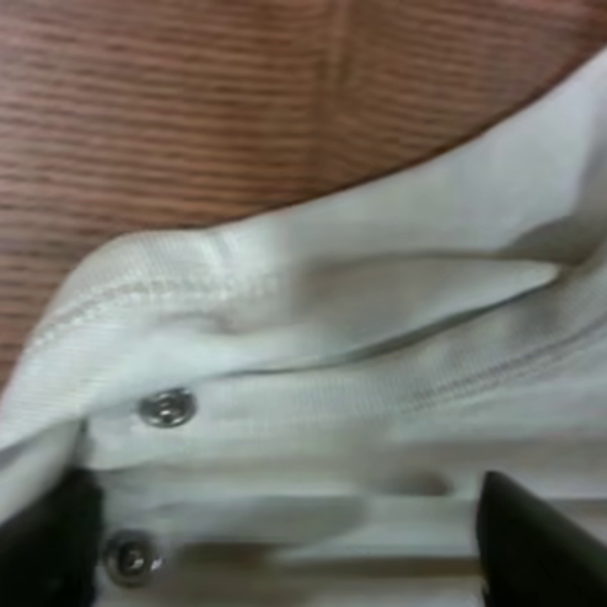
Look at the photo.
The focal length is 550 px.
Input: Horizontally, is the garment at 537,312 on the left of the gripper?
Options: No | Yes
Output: No
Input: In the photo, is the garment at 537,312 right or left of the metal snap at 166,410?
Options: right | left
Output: right
